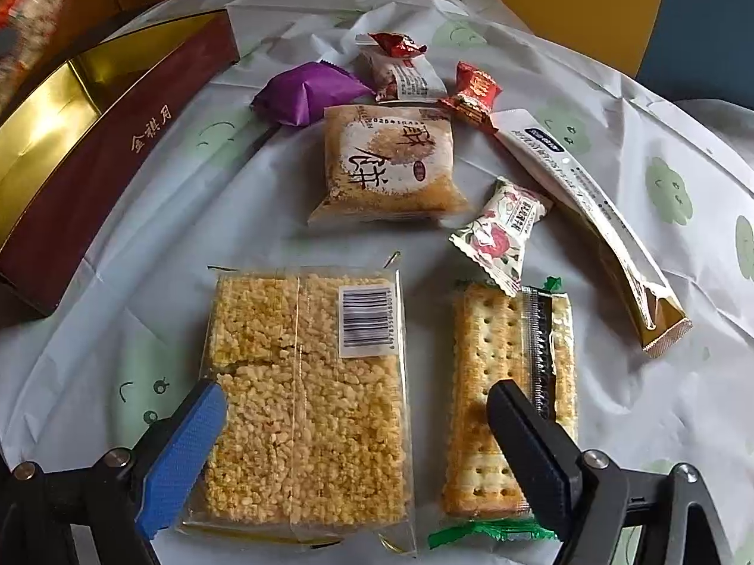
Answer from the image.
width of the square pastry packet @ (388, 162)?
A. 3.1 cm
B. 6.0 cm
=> B
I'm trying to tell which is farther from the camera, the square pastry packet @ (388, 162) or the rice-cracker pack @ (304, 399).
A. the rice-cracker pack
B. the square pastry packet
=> B
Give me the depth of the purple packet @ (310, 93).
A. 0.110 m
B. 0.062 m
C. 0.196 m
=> C
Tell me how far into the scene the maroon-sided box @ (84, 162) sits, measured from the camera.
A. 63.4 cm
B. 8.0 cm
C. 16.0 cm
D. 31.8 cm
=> C
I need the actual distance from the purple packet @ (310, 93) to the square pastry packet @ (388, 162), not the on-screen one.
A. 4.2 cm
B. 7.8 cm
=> B
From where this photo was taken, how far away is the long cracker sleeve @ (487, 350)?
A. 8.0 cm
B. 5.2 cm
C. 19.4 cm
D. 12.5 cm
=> D
